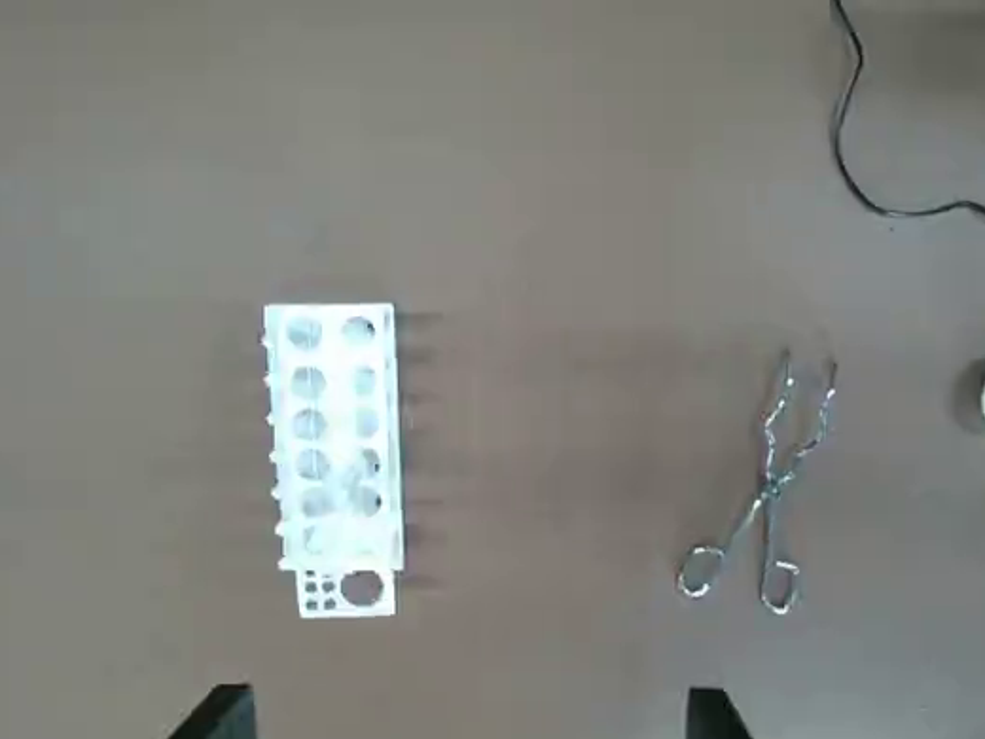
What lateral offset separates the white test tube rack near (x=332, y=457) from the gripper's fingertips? left by 124 millimeters
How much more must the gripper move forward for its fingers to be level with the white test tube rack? 356 millimeters
